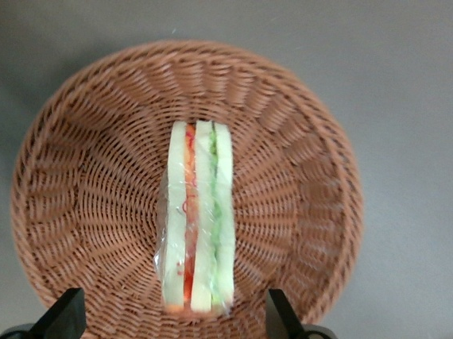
If the basket at pixel (x=88, y=198) must end up exactly halfway across the photo, which way does it travel, right or left?
Answer: right
Is the basket at pixel (x=88, y=198) closest to the right or left edge of the photo?
Answer: left
